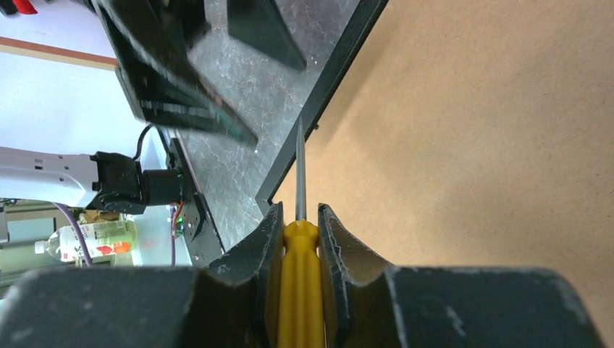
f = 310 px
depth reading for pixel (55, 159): 406 millimetres
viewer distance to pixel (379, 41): 207 millimetres
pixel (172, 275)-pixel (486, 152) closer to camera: pixel (172, 275)
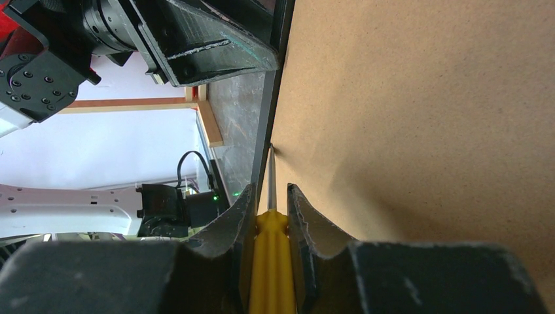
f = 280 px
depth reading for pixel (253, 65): 197 millimetres
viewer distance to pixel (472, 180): 83 millimetres
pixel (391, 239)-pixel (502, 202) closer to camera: pixel (502, 202)
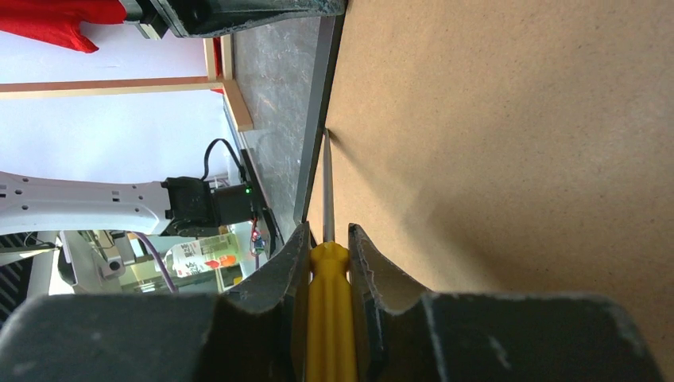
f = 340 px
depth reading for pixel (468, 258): 121 millimetres
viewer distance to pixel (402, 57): 136 millimetres
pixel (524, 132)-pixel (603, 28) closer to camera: pixel (603, 28)
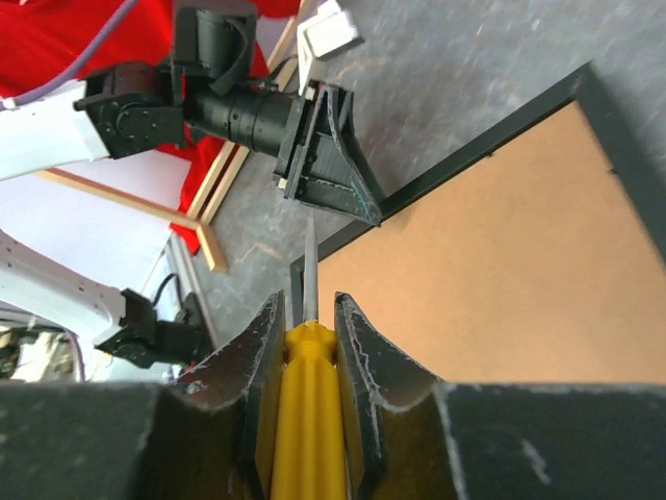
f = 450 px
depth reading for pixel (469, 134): 407 millimetres
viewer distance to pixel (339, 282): 456 millimetres
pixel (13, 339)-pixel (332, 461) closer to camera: pixel (332, 461)
